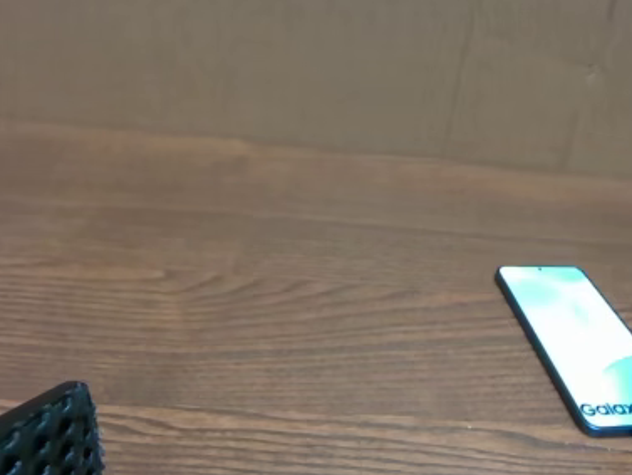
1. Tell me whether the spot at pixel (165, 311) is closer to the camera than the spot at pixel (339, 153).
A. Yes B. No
A.
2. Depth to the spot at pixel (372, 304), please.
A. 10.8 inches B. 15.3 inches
B.
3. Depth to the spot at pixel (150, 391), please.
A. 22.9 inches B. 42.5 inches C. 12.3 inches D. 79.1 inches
C.
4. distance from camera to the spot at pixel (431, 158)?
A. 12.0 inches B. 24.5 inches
B.
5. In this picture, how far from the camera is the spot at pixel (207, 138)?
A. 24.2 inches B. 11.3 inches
A.
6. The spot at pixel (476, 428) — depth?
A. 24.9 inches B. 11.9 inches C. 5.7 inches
B.
